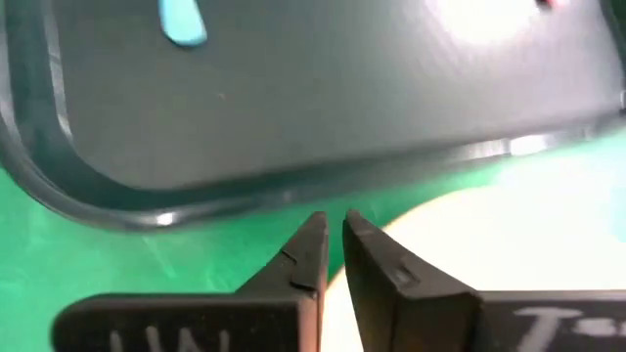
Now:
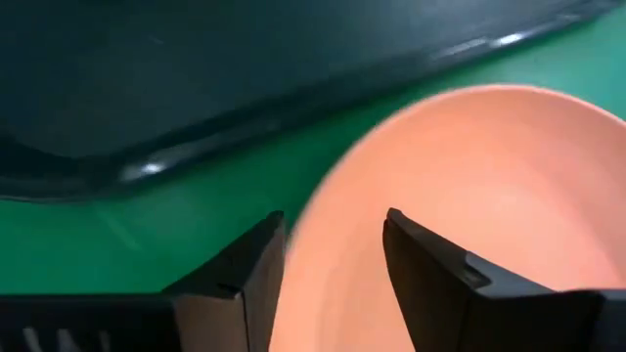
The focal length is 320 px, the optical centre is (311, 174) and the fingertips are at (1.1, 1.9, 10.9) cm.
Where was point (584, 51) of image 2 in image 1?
[586, 162]
